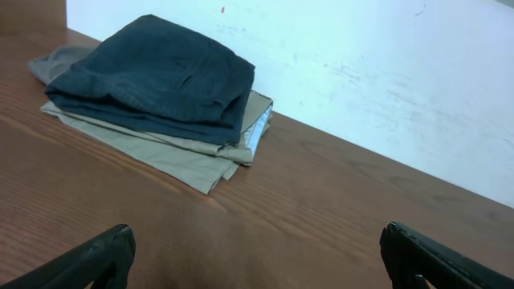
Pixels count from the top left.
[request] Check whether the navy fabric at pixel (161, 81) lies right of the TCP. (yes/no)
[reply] No
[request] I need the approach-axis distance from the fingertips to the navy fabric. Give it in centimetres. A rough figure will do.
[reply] 34
